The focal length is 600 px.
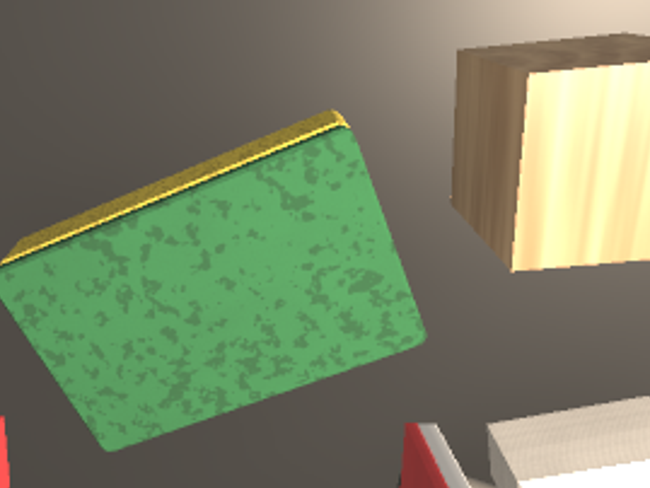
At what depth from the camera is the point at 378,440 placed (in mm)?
222

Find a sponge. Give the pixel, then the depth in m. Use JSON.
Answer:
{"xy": [216, 286], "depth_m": 0.160}

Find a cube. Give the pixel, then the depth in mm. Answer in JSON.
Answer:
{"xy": [595, 146], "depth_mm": 135}

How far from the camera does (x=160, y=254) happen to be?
6.06 inches

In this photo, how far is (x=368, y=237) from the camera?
0.522 ft

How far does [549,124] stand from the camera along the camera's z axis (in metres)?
0.132

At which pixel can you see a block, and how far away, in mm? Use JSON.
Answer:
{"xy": [593, 465], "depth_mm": 201}

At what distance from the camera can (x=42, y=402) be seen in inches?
7.82

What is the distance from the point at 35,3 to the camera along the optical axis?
5.83 inches
